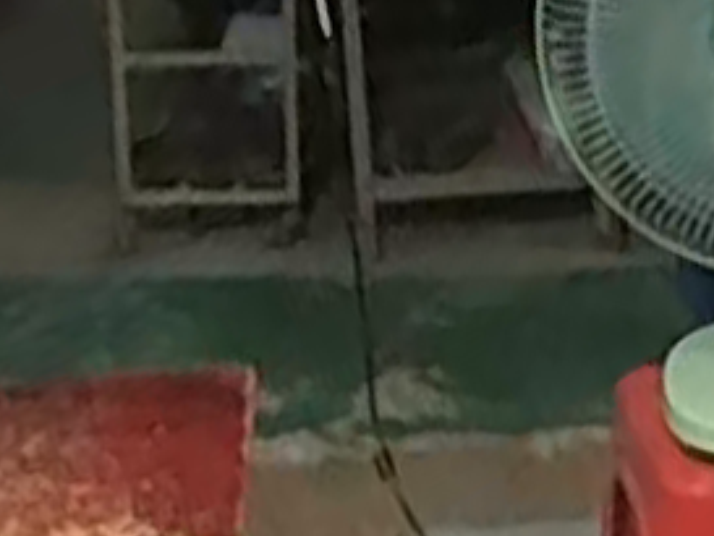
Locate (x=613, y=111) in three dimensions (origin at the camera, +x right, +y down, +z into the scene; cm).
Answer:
(21.0, -12.9, 153.1)

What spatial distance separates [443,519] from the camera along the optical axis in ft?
8.05

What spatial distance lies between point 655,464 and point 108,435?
81.5cm

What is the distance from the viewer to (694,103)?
1544 mm

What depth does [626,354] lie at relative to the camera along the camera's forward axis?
290.0 cm

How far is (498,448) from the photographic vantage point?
266.0 centimetres

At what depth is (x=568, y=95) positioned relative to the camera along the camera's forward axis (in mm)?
1535

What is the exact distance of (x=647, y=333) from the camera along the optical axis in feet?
9.46

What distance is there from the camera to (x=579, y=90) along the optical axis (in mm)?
1539

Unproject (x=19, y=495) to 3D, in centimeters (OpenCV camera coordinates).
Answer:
(-15.3, 10.4, 89.3)

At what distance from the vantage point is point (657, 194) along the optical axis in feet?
5.21

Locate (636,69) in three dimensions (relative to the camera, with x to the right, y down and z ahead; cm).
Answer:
(22.8, -16.2, 151.8)

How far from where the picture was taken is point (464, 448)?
263.5 centimetres
